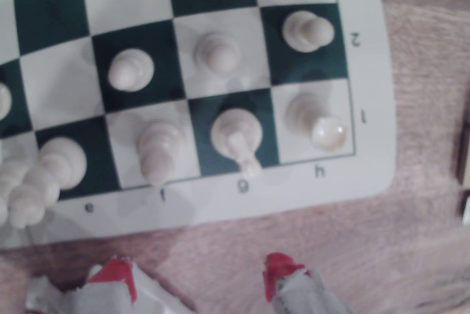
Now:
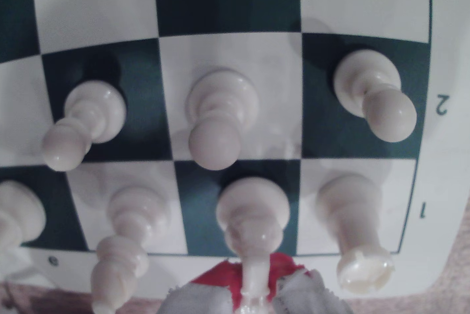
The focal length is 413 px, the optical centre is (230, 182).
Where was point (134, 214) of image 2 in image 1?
[163, 135]
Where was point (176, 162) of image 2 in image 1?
[189, 100]
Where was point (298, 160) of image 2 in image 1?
[269, 88]
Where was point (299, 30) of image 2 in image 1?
[257, 5]
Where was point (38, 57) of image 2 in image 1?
[89, 38]
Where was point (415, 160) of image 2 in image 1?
[346, 79]
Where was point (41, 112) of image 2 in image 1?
[89, 78]
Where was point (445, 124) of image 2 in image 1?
[361, 52]
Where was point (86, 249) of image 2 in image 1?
[119, 188]
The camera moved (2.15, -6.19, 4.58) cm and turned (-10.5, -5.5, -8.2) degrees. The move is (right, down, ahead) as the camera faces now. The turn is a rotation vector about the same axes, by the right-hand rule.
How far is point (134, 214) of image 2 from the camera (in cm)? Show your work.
Same point in image 1: (163, 135)
Lens distortion: small
Without the rotation = (163, 135) rotated by (10.5, 5.5, 8.2) degrees = (214, 50)
Parallax in y = 50 − 214 = -164 px
Pixels from centre = 50 − 182 = -132 px
Depth = (focal length × move down − pixels from centre × move ahead) / parallax = (413 × (-6.19) − (-132) × 4.58) / (-164) = (-2556.47 − (-604.56)) / (-164) = -1951.91 / (-164) = 11.9 cm
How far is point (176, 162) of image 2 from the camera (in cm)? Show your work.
Same point in image 1: (189, 100)
Lens distortion: small
Without the rotation = (189, 100) rotated by (10.5, 5.5, 8.2) degrees = (246, 16)
Parallax in y = 16 − 162 = -146 px
Pixels from centre = 16 − 182 = -166 px
Depth = (focal length × move down − pixels from centre × move ahead) / parallax = (413 × (-6.19) − (-166) × 4.58) / (-146) = (-2556.47 − (-760.28)) / (-146) = -1796.19 / (-146) = 12.3 cm
